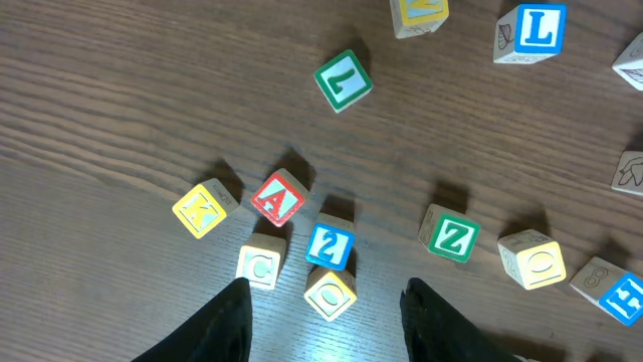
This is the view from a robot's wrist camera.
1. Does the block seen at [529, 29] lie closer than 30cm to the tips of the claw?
yes
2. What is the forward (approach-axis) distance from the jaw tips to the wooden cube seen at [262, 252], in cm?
11.8cm
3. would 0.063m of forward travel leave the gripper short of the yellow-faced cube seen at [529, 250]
yes
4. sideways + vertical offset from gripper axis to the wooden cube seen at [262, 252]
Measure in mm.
left 43mm, then down 77mm
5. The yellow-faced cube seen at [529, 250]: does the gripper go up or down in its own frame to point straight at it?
down
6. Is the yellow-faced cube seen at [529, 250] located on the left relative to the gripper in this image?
no
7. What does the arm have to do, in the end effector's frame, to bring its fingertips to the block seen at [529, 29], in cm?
right 13.2cm, then up 6.8cm, then forward 15.8cm
